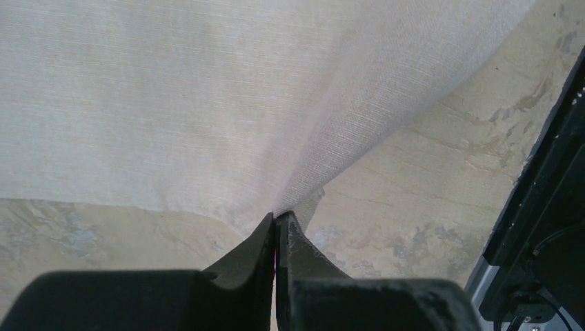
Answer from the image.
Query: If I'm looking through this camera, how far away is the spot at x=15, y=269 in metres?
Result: 0.270 m
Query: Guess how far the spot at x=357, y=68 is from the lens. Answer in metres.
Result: 0.183 m
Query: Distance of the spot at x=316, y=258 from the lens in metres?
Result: 0.091 m
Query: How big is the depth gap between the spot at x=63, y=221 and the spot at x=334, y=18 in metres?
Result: 0.070 m
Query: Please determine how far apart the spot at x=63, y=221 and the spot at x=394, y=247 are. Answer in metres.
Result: 0.282 m
